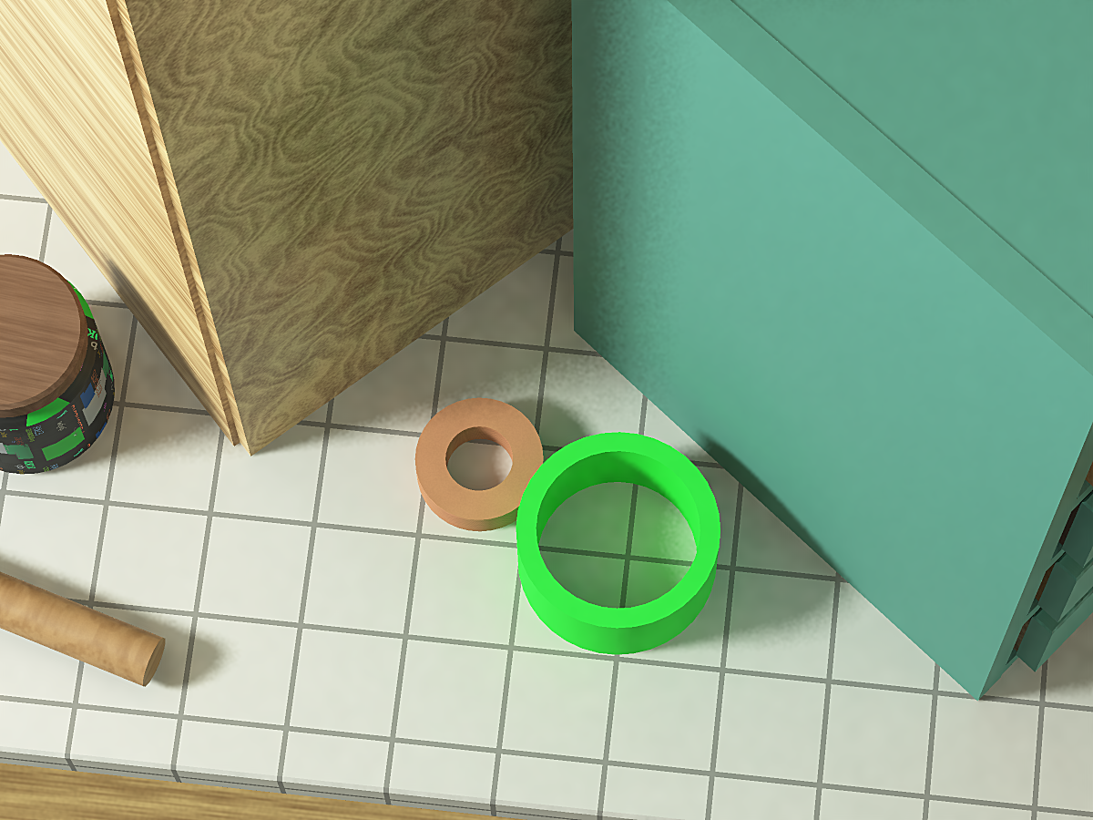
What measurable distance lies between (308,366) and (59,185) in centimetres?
14.5

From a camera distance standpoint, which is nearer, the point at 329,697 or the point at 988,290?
the point at 988,290

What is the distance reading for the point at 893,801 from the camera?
5.672ft

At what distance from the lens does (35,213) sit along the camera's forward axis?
1.826 meters

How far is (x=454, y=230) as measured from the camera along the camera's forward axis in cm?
171.1

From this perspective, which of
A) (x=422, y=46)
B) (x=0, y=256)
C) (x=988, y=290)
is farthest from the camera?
(x=0, y=256)

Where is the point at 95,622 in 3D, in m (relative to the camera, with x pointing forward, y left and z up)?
(1.734, 0.210, -0.099)

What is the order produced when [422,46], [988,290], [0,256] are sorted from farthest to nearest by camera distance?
[0,256] → [422,46] → [988,290]

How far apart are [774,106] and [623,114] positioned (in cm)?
15.0

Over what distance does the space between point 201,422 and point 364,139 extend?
28.6cm

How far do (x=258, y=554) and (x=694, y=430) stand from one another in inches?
8.50

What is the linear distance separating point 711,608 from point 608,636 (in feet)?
0.206

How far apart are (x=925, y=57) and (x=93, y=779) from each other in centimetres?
148.3

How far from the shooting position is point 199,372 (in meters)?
1.724

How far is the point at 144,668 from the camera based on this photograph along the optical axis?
68.03 inches

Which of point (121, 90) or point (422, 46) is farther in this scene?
point (422, 46)

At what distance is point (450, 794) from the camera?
1732 mm

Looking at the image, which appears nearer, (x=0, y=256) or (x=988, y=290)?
(x=988, y=290)

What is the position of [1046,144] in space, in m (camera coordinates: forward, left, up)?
(1.344, -0.181, 0.096)

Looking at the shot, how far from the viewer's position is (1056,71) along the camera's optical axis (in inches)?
53.26

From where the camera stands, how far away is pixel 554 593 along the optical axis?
1712 mm

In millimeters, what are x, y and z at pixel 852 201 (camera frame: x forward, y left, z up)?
(1371, -113, 77)

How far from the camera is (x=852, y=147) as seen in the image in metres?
1.344
